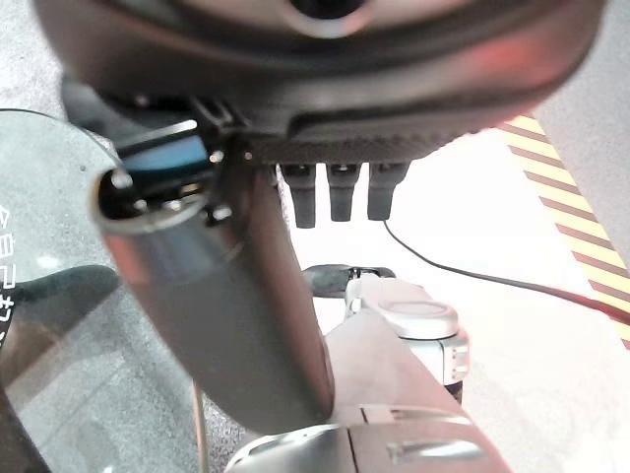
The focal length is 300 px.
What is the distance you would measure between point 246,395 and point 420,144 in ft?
0.251

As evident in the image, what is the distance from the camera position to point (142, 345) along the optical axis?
1.962 ft

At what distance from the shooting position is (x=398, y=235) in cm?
62.0

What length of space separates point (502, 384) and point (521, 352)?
0.250 feet

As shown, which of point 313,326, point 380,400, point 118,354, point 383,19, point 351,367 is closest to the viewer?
point 383,19

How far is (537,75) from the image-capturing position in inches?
1.90

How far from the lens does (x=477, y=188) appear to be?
2.066 ft

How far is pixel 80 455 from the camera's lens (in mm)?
576

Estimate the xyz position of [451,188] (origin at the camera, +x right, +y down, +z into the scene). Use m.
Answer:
(0.290, -0.123, 0.629)

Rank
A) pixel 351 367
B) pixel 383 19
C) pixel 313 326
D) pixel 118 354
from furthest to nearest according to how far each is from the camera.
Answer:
pixel 118 354 → pixel 351 367 → pixel 313 326 → pixel 383 19

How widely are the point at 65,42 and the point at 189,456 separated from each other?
0.720m

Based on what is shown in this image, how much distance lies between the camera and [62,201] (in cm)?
58.7

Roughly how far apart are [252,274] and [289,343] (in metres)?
0.024

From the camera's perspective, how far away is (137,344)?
0.598 meters

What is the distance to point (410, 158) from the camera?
69 mm

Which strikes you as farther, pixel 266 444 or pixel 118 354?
pixel 118 354

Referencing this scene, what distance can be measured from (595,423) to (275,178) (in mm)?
858

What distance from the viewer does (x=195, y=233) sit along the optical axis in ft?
0.180

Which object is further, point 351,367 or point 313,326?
point 351,367

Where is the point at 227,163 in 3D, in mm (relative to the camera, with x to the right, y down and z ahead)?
(-17, -16, 57)

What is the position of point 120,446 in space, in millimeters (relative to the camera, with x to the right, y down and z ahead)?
(-379, 391, 578)

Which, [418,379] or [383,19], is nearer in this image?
[383,19]

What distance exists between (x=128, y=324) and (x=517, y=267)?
80.1 centimetres
